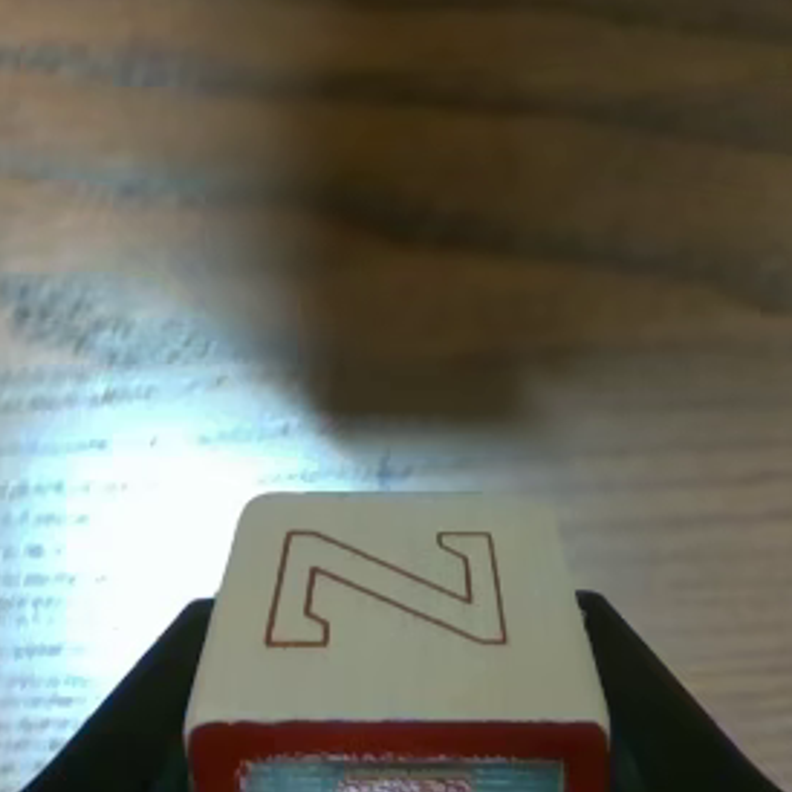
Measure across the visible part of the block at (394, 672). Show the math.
Actual size ≈ 3.0 cm
Opposite edges: (198, 672), (594, 672)
Apparent size = 594 - 198 = 396 px
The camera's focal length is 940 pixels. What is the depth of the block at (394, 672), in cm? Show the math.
Distance from the camera = focal length · actual size / apparent size = 940 · 3.0 / 396 = 7.1 cm
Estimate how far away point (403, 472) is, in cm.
12.7
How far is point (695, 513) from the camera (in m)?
0.13
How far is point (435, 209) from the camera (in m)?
0.12
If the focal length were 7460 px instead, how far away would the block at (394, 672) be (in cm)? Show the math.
Distance from the camera = focal length · actual size / apparent size = 7460 · 3.0 / 396 = 56.5 cm
